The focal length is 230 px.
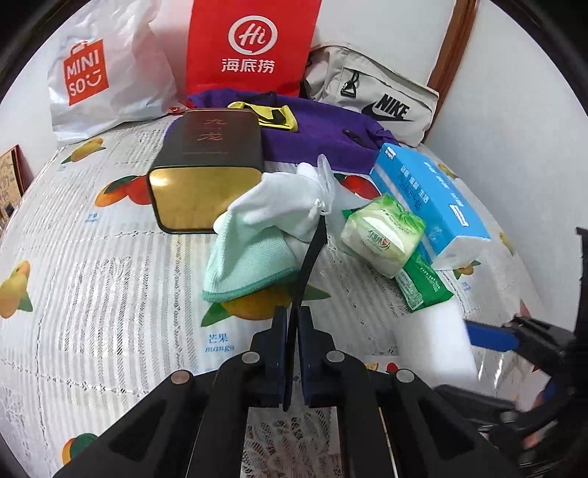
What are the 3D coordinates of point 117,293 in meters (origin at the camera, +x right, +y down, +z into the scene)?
(-0.120, 0.026, 0.122)

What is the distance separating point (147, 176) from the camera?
0.12 m

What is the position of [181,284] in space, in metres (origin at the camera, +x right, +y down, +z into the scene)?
(-0.073, 0.019, 0.139)

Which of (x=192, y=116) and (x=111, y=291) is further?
(x=192, y=116)

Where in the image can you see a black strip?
(311, 257)

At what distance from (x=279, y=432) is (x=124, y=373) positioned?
9.6cm

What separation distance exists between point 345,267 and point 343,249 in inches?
0.72

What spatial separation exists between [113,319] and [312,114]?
443 millimetres

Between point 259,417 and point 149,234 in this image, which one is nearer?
point 259,417

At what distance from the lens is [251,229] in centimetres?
13.9

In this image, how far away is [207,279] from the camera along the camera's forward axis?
5.44 inches

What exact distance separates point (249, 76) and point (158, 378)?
458 millimetres

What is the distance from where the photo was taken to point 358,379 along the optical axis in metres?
0.07

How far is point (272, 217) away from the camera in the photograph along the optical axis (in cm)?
12.7

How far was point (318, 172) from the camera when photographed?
0.19 meters

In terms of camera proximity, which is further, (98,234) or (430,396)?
(98,234)

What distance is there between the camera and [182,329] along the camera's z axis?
0.12 metres

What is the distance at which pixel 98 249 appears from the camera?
0.14 m
